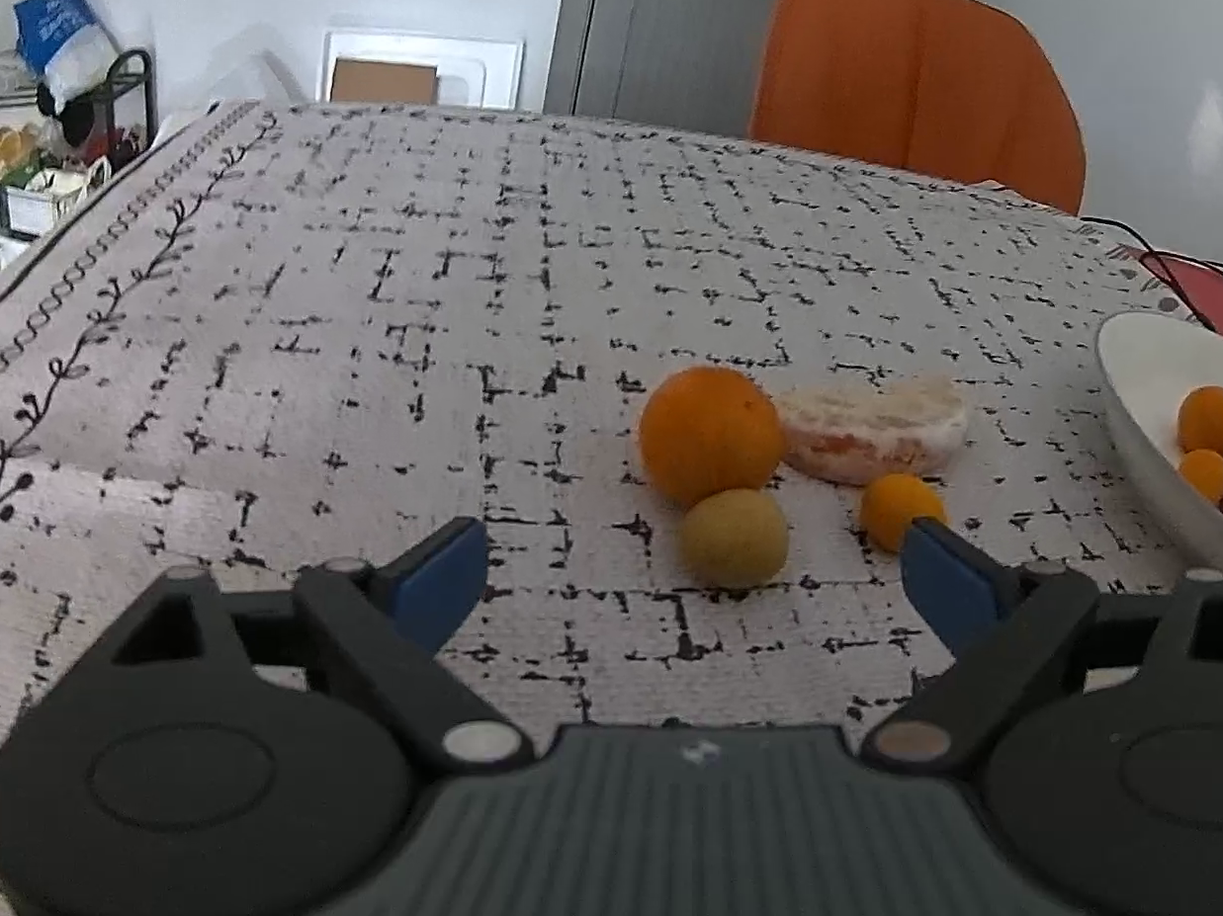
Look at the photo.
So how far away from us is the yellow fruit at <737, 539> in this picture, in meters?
0.175 m
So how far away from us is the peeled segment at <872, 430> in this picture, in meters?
0.227 m
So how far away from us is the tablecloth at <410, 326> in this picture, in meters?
0.240 m
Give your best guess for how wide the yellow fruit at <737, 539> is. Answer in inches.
1.1 in
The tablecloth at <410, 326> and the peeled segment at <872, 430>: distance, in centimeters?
15.8 cm
